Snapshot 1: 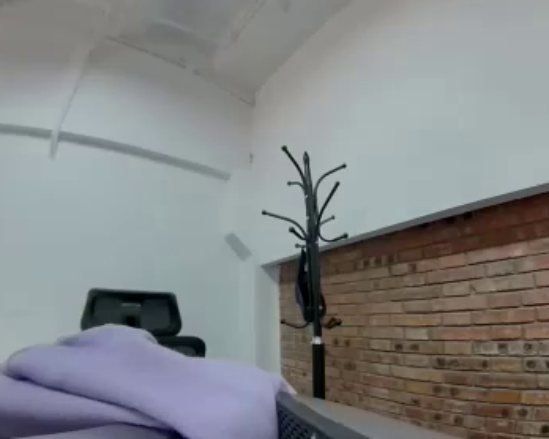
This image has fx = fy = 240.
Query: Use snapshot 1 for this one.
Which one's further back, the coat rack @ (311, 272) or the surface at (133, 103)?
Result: The surface at (133, 103).
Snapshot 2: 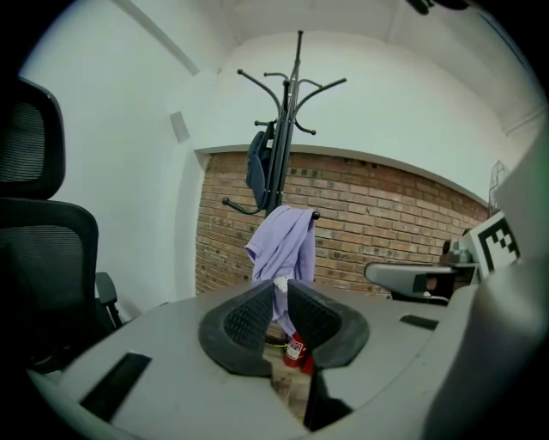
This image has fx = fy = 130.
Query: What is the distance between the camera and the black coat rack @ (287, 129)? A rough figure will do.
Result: 0.4 m.
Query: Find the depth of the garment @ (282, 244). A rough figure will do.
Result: 0.3 m.
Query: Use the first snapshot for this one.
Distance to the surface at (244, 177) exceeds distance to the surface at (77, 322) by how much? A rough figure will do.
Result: 0.9 m.
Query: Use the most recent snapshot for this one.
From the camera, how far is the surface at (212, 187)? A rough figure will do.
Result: 0.9 m.
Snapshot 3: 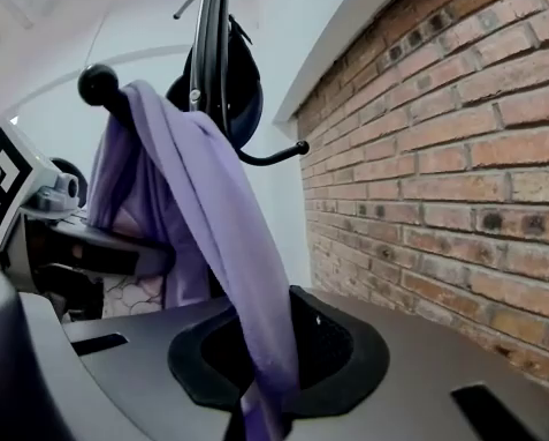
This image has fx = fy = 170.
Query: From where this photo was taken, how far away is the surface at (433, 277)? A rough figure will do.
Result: 0.3 m.
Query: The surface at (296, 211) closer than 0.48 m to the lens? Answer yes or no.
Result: No.
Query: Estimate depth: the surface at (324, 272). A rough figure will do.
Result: 0.9 m.
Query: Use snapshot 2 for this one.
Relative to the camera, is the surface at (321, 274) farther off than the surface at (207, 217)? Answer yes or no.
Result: No.
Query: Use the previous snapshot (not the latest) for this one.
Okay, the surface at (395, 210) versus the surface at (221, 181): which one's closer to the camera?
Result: The surface at (395, 210).
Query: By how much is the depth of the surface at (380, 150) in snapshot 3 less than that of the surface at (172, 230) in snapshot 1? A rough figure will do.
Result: 1.1 m.
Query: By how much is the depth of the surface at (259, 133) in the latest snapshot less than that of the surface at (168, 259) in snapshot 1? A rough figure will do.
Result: 0.4 m.
